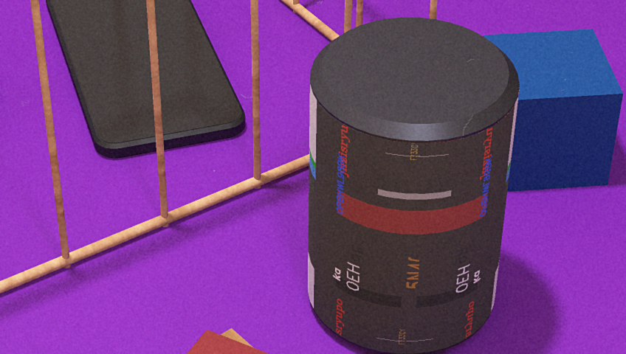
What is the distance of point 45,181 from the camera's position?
2.164 feet

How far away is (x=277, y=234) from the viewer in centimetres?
63.4

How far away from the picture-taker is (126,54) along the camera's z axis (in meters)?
0.721

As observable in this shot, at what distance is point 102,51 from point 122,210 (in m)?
0.110

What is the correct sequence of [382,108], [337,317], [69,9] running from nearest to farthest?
[382,108] < [337,317] < [69,9]

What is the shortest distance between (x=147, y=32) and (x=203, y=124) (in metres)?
0.080

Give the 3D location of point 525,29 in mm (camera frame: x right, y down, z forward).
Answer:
(106, -73, 757)

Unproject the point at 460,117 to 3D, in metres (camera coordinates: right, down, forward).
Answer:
(0.050, -0.020, 0.514)

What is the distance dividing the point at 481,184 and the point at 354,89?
56 mm

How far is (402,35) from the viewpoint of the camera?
0.553m

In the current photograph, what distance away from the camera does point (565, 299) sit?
60.5cm

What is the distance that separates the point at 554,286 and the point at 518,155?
6.4 centimetres

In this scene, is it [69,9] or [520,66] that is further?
[69,9]

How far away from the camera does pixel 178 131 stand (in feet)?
2.214

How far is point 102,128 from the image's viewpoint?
67.6cm

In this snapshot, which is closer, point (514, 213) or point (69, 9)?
point (514, 213)

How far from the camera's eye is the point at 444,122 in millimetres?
512

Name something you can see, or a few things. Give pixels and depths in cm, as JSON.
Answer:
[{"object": "can", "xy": [408, 182], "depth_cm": 52.2}]
